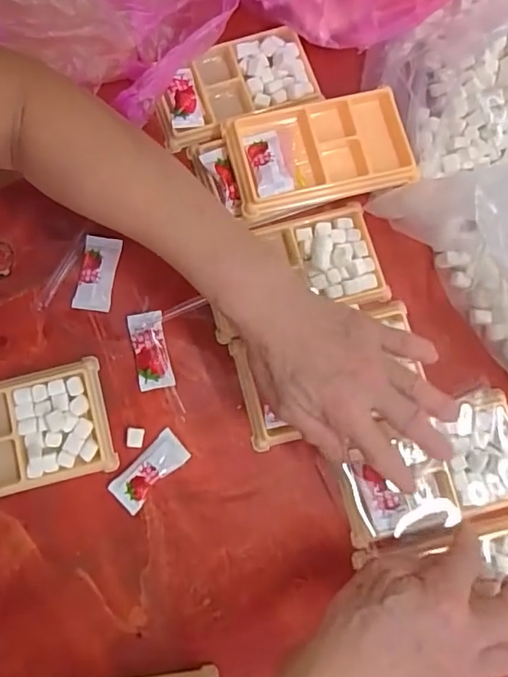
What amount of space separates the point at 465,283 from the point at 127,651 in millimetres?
360

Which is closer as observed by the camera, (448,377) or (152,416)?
(152,416)

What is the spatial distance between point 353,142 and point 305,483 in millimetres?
260

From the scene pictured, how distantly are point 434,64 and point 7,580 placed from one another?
1.676 ft

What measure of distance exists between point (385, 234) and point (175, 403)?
0.685 ft

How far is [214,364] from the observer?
0.417 meters

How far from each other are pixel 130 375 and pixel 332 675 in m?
0.215

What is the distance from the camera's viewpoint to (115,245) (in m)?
0.402

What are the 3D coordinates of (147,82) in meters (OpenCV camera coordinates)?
(-0.081, -0.194, 0.378)

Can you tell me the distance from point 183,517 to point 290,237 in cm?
22.3

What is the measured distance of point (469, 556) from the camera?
1.231ft

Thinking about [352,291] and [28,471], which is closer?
[28,471]

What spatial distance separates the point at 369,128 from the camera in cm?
42.8

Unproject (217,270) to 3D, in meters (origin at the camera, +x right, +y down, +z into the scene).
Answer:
(-0.023, -0.043, 0.328)

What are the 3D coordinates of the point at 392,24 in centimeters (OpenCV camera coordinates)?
(11.5, -26.4, 43.7)

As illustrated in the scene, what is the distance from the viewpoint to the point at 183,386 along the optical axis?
41.1 centimetres

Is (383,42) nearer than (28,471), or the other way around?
(28,471)

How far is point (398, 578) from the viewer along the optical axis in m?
0.352

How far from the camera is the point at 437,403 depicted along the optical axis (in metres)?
0.378

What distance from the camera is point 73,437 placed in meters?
0.384

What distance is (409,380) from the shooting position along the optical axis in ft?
1.201
